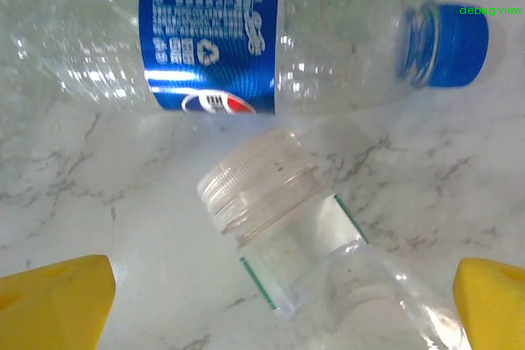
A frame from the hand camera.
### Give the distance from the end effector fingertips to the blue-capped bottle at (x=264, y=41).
Roughly 6.7 centimetres

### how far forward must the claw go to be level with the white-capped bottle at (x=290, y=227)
Roughly 2.3 centimetres

